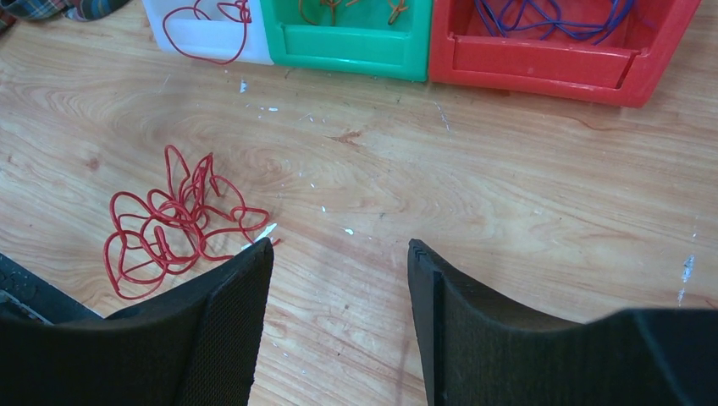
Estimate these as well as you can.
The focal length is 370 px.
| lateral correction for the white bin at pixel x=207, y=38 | left |
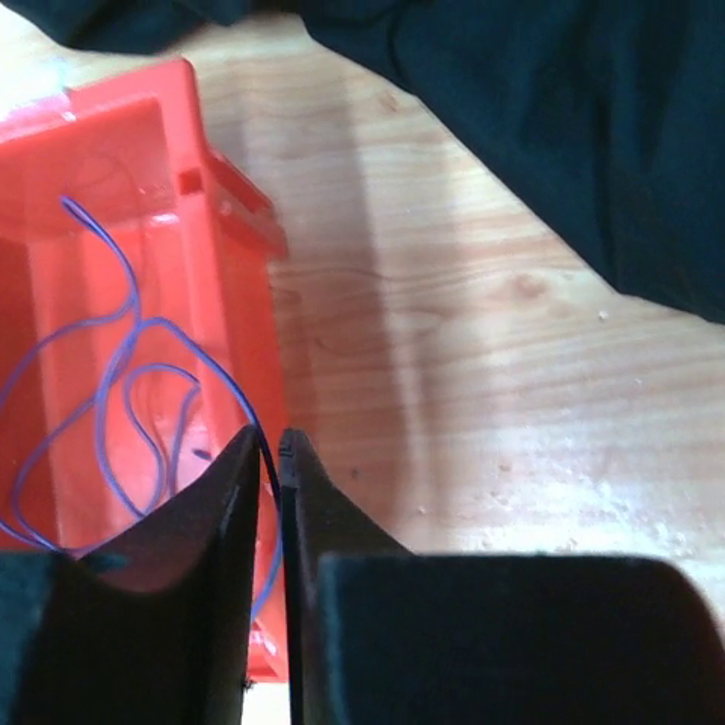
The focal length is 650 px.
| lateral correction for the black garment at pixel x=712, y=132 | right |
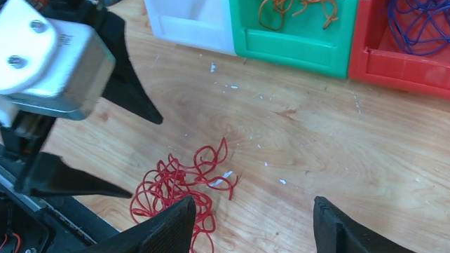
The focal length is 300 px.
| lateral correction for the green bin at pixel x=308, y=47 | right |
